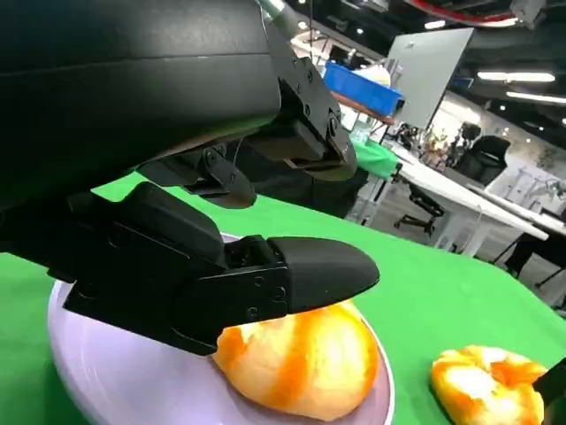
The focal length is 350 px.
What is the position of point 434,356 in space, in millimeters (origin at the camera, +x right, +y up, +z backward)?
(124, -121, -293)

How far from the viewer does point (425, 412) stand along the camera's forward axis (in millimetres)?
225

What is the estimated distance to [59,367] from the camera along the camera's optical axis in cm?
13.6

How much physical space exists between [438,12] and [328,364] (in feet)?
20.469

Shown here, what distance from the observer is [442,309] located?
0.388 m

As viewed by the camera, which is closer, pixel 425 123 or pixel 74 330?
pixel 74 330

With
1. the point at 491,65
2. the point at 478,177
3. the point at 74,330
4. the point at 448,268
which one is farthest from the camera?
the point at 491,65

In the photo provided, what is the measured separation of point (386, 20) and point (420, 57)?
4.794 metres

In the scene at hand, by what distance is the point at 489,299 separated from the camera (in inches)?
19.00

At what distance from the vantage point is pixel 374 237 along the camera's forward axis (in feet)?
1.786

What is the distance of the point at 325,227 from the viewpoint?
50.0 centimetres

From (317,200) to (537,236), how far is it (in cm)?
82.4

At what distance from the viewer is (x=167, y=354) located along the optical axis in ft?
0.609

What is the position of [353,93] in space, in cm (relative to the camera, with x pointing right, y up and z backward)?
(19.1, 35.3, -101.6)

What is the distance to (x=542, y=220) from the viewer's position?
7.065 feet

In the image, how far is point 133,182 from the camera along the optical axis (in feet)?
1.266

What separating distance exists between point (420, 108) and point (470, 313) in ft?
3.421

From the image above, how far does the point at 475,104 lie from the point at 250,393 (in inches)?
229.10

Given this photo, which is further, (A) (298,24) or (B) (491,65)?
(B) (491,65)

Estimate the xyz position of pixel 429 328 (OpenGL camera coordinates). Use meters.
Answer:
(0.136, -0.111, -0.333)

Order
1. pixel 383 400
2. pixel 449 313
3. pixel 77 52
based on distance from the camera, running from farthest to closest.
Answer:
1. pixel 449 313
2. pixel 383 400
3. pixel 77 52

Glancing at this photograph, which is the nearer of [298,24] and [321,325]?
[321,325]
